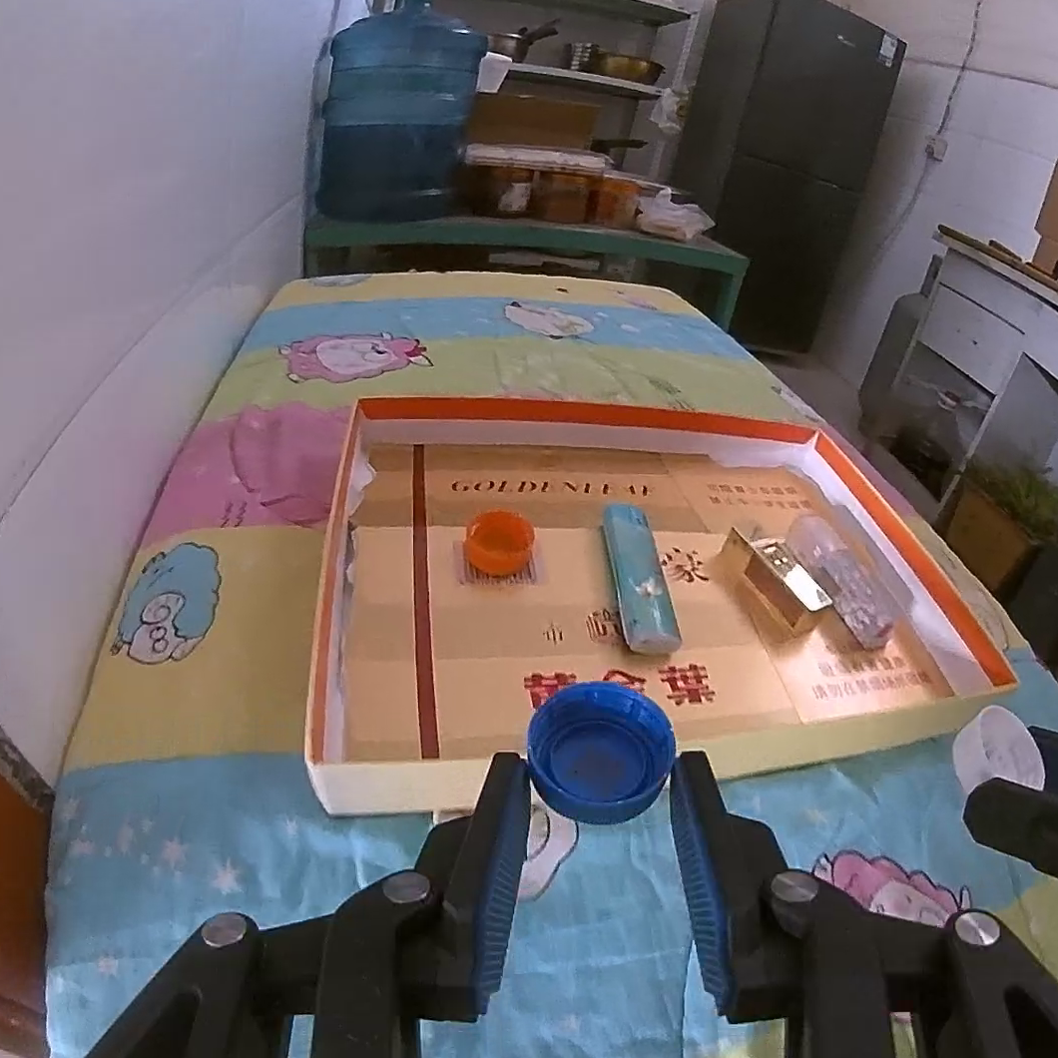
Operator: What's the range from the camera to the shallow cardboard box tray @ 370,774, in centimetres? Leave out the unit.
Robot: 16.1
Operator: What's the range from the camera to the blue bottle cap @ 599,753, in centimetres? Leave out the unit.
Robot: 12.7
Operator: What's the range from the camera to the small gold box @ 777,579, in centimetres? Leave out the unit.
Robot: 28.3
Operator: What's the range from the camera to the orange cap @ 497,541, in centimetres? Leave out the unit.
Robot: 27.1
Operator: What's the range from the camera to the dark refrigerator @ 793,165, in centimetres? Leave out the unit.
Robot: 163.7
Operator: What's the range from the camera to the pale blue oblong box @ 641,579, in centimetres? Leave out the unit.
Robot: 26.5
